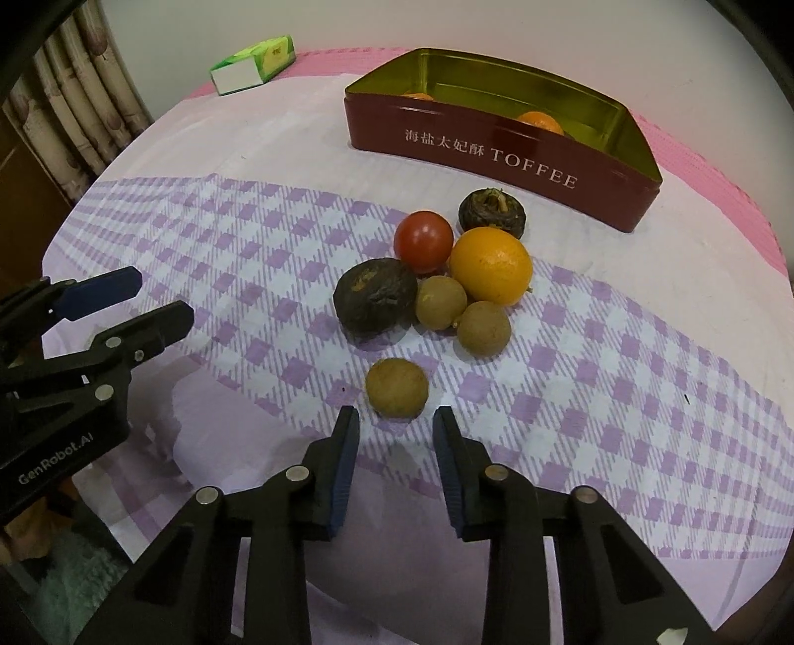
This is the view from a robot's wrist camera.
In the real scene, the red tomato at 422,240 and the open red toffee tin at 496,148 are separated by four inches, point to point.
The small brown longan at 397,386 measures one inch across.
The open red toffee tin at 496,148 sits six inches from the camera.
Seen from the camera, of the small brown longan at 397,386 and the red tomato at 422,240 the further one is the red tomato.
